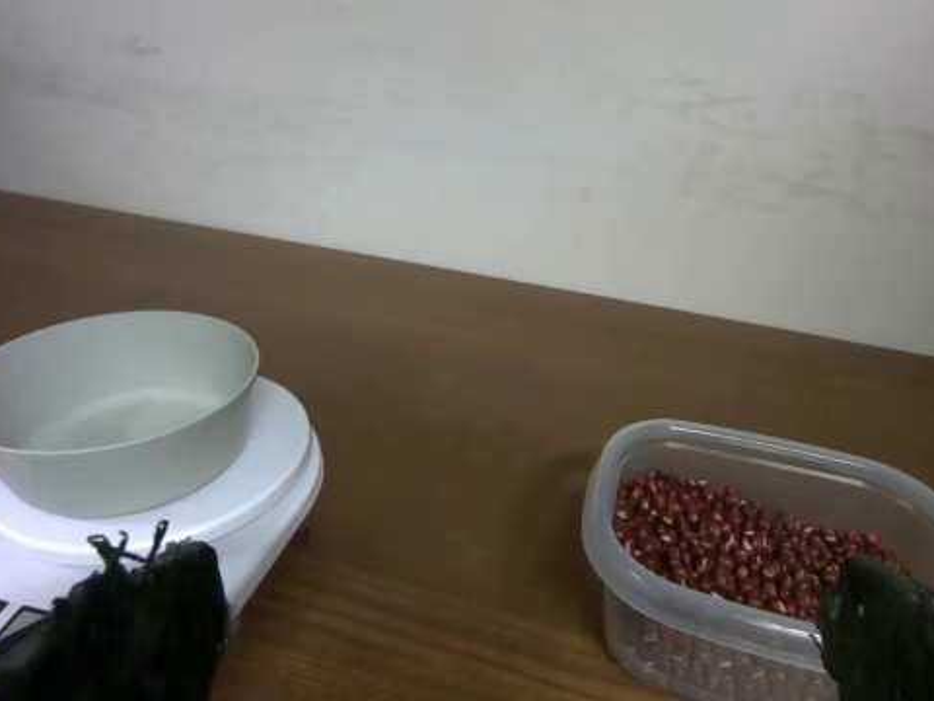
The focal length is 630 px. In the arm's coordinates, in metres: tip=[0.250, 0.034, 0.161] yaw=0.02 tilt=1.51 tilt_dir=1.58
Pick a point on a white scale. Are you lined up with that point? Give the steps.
White scale: pixel (4, 552)
Going straight down, the gripper lands: below the image
Error right in the image: about -0.214 m
Error up in the image: about 0.125 m
Image right, in the arm's axes = (cos(yaw), sin(yaw)) = (cos(0.02), sin(0.02)) = (1.000, 0.020)
Image up, in the arm's axes = (-sin(yaw), cos(yaw)) = (-0.020, 1.000)
Move = error right * image right + error up * image up = -0.214 * (1.000, 0.020) + 0.125 * (-0.020, 1.000) = (-0.216, 0.121) m
Goal = tip + move = (0.250, 0.034) + (-0.216, 0.121) = (0.034, 0.155) m
Distance to move = sqrt((-0.216)^2 + 0.121^2) = 0.248 m
Lined up (within 0.02 m)? 0.248 >= 0.02, so no
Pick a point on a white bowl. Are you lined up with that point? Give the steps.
White bowl: pixel (96, 409)
Going straight down, the gripper lands: below the image
Error right in the image: about -0.216 m
Error up in the image: about 0.201 m
Image right, in the arm's axes = (cos(yaw), sin(yaw)) = (cos(0.02), sin(0.02)) = (1.000, 0.020)
Image up, in the arm's axes = (-sin(yaw), cos(yaw)) = (-0.020, 1.000)
Move = error right * image right + error up * image up = -0.216 * (1.000, 0.020) + 0.201 * (-0.020, 1.000) = (-0.220, 0.197) m
Goal = tip + move = (0.250, 0.034) + (-0.220, 0.197) = (0.030, 0.231) m
Distance to move = sqrt((-0.220)^2 + 0.197^2) = 0.295 m
Lined up (within 0.02 m)? 0.295 >= 0.02, so no
